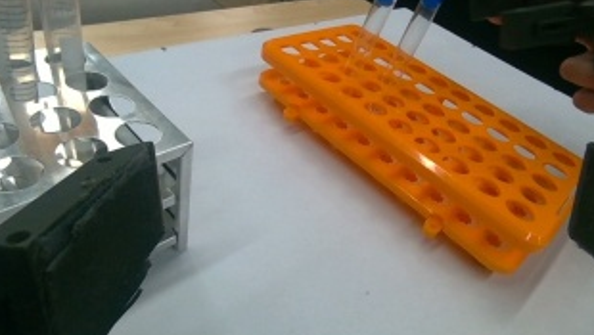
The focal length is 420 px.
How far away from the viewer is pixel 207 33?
1.547ft

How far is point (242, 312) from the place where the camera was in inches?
8.34

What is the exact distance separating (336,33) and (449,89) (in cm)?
11.4

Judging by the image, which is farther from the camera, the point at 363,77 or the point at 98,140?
the point at 363,77

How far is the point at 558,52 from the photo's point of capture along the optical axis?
38.67 inches

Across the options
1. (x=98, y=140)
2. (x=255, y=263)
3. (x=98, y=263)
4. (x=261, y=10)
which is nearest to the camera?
(x=98, y=263)

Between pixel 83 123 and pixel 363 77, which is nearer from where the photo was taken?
pixel 83 123

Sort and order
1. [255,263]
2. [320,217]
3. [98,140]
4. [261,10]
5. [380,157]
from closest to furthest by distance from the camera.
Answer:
[98,140] → [255,263] → [320,217] → [380,157] → [261,10]

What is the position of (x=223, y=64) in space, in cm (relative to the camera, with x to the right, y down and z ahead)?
(-6.8, -9.7, 38.8)

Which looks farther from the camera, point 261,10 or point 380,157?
point 261,10

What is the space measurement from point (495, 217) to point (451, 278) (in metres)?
0.049

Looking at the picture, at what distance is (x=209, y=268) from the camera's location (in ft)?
0.744

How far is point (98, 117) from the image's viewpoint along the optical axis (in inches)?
7.34

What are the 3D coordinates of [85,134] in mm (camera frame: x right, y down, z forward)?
(-88, -14, 177)

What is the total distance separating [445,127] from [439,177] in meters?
0.056

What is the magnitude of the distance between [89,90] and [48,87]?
1.7 cm

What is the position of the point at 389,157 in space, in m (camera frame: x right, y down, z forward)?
(0.067, -0.007, 0.294)

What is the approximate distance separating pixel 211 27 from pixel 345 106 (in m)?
0.268

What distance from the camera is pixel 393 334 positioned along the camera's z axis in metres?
0.218

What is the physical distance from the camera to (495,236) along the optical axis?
0.823ft

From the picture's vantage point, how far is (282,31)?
468mm

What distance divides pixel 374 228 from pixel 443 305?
0.203 feet

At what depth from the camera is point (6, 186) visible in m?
0.151
